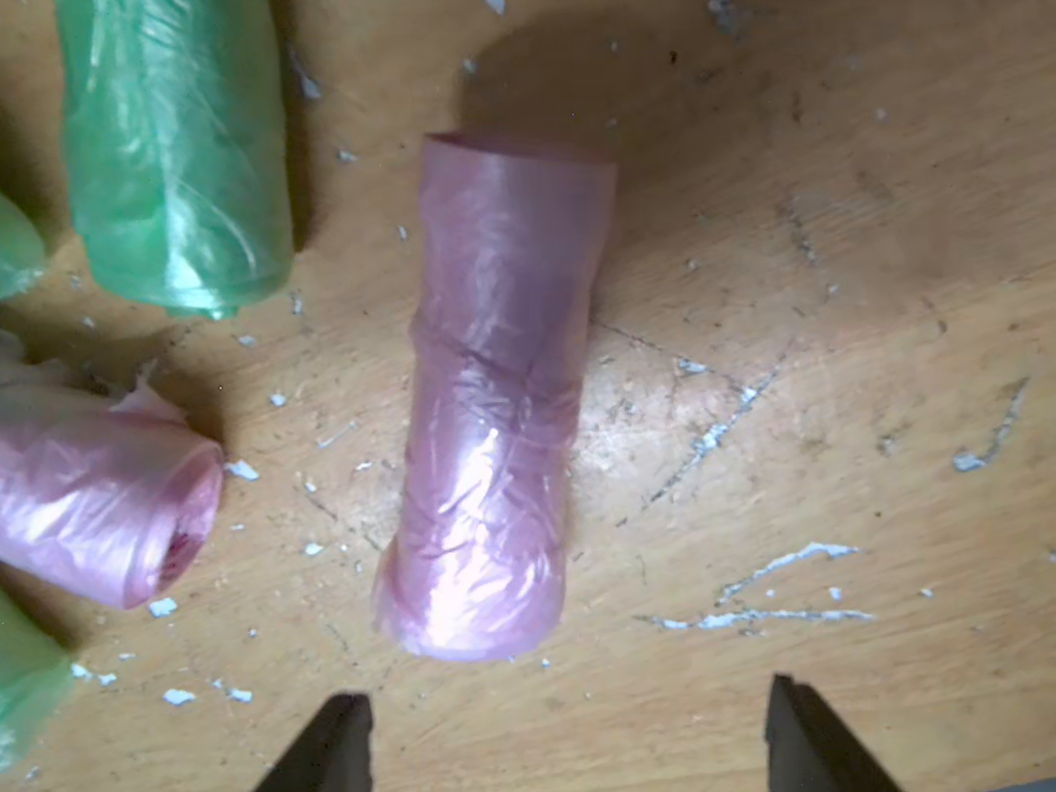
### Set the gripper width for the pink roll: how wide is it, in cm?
3.4cm

